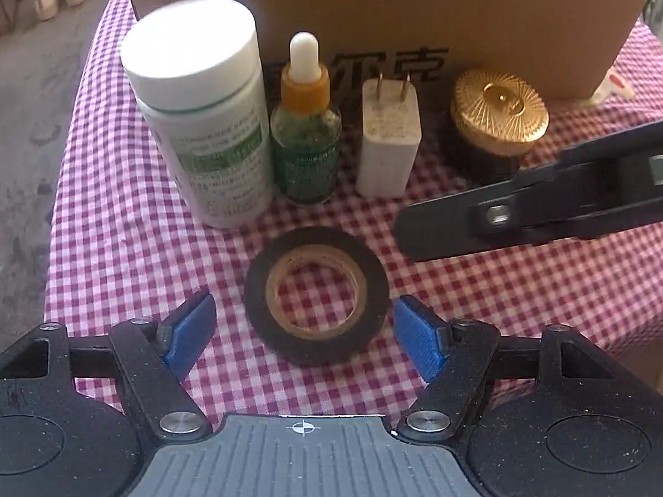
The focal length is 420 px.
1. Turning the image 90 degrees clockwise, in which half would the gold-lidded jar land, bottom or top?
bottom
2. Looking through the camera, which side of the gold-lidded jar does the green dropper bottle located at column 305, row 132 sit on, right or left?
left
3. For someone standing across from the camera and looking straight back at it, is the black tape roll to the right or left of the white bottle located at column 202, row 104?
left
